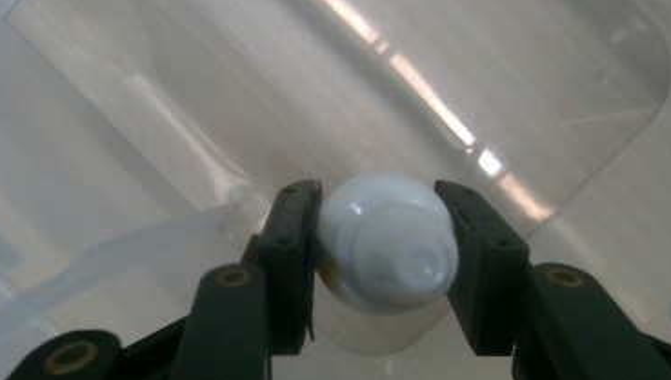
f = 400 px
Of the small white bottle at column 386, row 250 and point column 257, row 57, the one in front from the camera's view is the small white bottle at column 386, row 250.
Seen from the camera, point column 235, row 6 lies at a depth of 16 centimeters.
The z-distance from the camera to point column 115, row 291 is 17 centimeters.
Point column 211, row 255 has a depth from the camera of 17 centimeters.
In the real scene, point column 26, row 144 and the small white bottle at column 386, row 250 are separated by 17 centimeters, point to point.
The estimated depth of point column 71, row 211 from the camera is 17 centimeters.
